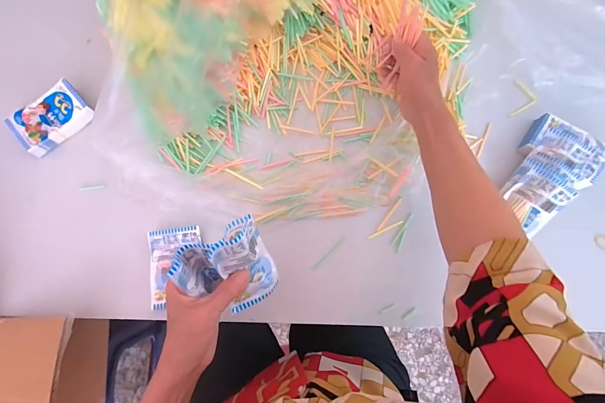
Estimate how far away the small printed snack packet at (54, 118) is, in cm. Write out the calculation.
Endpoints: (18, 142), (81, 97)
Physical size ≈ 11.5 cm
Apparent size = √((81 - 18)² + (142 - 97)²) = 77 px
Focal length ≈ 300 px
Depth = focal length · physical size / apparent size = 300 · 11.5 / 77 = 44.8 cm
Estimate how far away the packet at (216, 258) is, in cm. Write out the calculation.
Endpoints: (168, 277), (259, 231)
Physical size ≈ 10.4 cm
Apparent size = √((259 - 168)² + (277 - 231)²) = 102 px
Depth = focal length · physical size / apparent size = 300 · 10.4 / 102 = 30.6 cm
